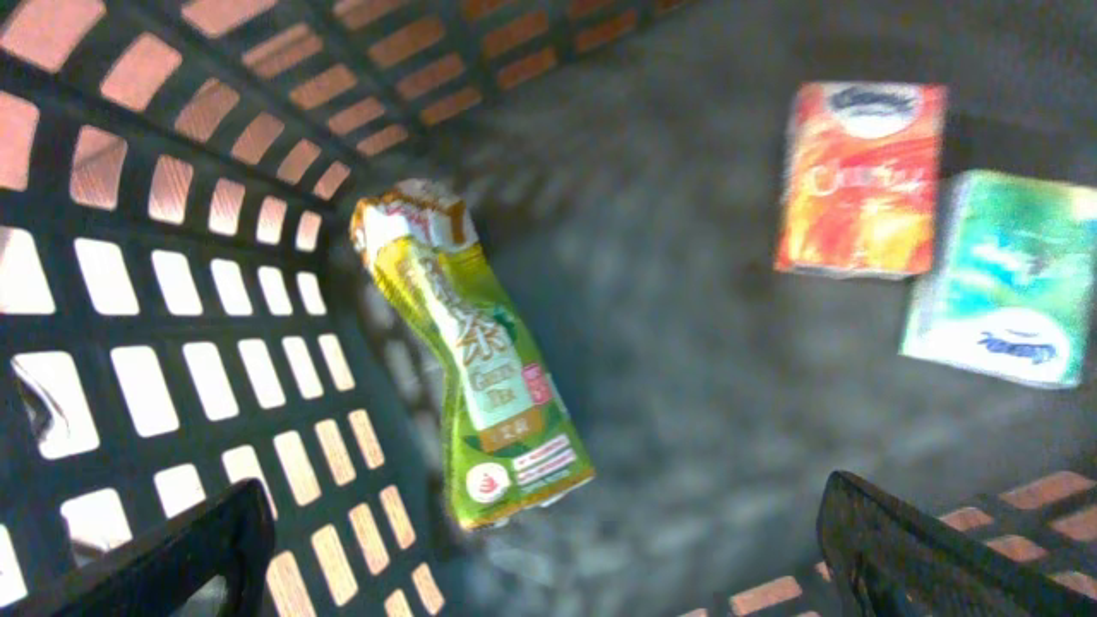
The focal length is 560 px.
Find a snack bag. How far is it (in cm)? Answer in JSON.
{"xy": [516, 453], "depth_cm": 19.6}
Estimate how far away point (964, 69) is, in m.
0.23
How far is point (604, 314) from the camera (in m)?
0.25
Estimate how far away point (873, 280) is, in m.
0.23
